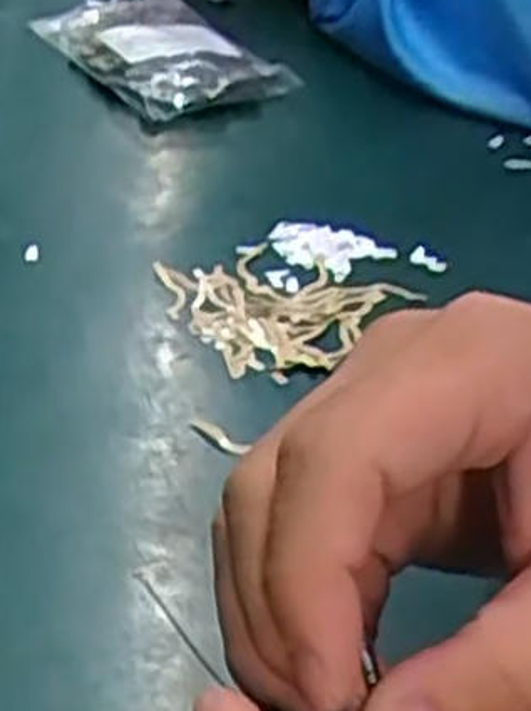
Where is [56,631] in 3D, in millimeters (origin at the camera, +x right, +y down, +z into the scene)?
(-61, 80, 322)

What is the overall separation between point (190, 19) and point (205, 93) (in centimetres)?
9.9

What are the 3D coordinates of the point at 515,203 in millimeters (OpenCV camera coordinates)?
(117, -71, 558)

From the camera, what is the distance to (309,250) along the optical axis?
1.624 feet

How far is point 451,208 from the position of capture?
56.0 centimetres

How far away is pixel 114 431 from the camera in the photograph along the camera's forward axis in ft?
1.29

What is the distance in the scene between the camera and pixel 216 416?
0.41m

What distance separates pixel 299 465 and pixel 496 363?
0.04 m

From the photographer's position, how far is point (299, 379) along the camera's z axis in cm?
42.5

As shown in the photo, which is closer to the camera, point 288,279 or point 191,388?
point 191,388

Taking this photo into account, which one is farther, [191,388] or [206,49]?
[206,49]

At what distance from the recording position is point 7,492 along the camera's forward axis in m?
0.37

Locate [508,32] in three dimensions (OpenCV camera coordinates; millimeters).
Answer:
(119, -158, 590)

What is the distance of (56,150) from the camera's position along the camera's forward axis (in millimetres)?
551

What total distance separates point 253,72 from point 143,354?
0.23m

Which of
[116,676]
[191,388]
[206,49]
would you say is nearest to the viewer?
[116,676]

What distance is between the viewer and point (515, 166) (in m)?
0.58

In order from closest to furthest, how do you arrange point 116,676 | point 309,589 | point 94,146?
point 309,589, point 116,676, point 94,146

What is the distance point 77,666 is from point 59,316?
0.18 meters

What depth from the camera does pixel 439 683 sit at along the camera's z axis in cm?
20.8

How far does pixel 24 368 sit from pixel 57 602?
11.8 centimetres

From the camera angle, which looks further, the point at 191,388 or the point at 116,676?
the point at 191,388

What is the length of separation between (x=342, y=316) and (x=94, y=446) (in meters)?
0.12
